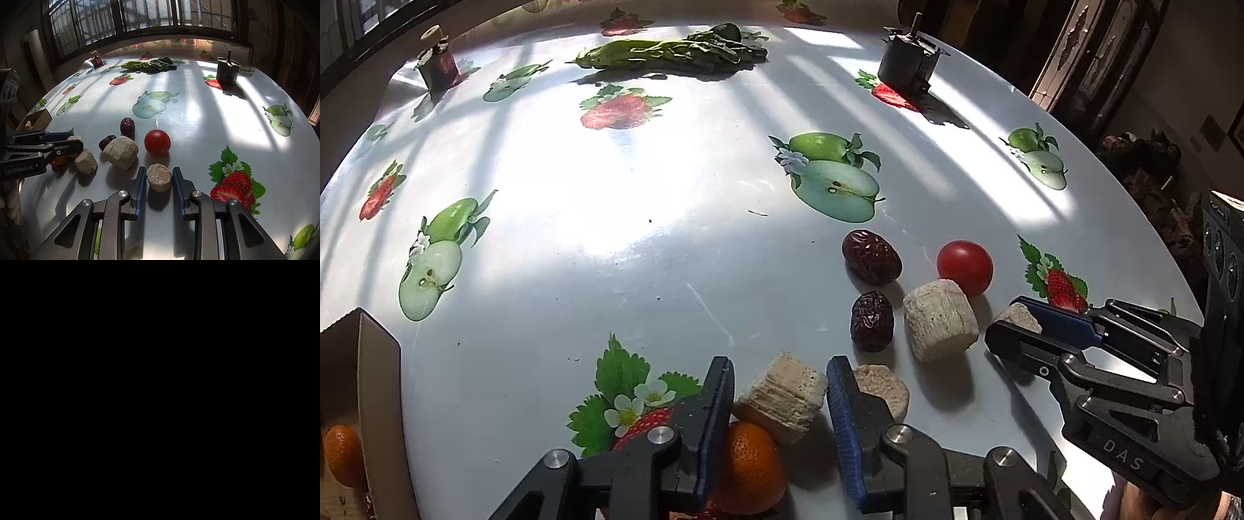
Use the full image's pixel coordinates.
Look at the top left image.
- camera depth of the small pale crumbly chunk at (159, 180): 10.3 cm.
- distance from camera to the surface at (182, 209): 6.6 cm.
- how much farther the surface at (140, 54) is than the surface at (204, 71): 18.4 cm.
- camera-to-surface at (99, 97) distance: 26.7 cm.
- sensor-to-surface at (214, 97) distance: 21.6 cm.
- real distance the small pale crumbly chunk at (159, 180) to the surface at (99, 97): 26.0 cm.
